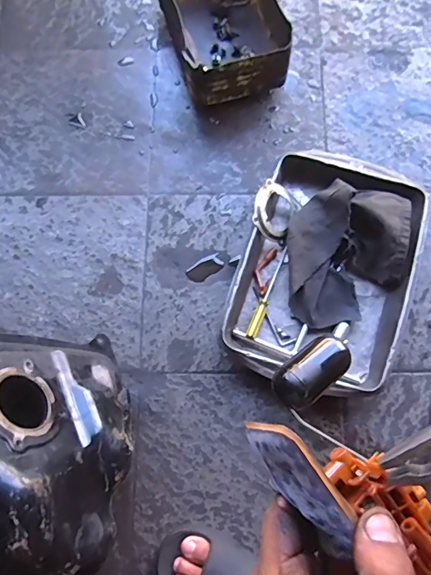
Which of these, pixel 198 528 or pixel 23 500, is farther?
pixel 198 528

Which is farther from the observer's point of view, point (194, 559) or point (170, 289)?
point (170, 289)

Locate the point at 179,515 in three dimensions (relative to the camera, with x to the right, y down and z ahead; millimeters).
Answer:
(-49, 313, 579)

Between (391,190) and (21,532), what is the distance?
63.9 cm

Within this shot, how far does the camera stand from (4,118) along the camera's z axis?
81.0cm

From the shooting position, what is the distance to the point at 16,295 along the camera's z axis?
69.5 cm

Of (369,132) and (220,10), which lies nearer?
(369,132)

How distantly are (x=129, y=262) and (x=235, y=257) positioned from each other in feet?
0.548

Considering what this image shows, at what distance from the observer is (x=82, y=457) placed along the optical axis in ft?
1.479

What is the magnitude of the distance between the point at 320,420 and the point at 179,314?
26.0 centimetres

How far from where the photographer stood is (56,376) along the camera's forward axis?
1.591 ft

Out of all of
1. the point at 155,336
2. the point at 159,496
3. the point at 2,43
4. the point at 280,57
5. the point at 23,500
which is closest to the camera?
the point at 23,500

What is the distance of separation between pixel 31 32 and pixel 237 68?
0.414 metres

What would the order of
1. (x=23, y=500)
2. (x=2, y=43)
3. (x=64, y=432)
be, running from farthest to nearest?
(x=2, y=43)
(x=64, y=432)
(x=23, y=500)

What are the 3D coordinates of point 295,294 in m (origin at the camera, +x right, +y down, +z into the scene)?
(0.119, 0.012, 0.658)

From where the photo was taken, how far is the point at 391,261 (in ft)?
2.096

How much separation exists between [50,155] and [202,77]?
11.11 inches

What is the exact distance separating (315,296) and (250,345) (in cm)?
12.0

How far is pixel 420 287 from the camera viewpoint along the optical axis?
67.4 centimetres

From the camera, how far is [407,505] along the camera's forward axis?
0.700ft

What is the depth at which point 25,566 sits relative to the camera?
0.374 m

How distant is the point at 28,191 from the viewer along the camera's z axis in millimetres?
762

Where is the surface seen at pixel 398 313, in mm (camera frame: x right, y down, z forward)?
(263, 40, 630)
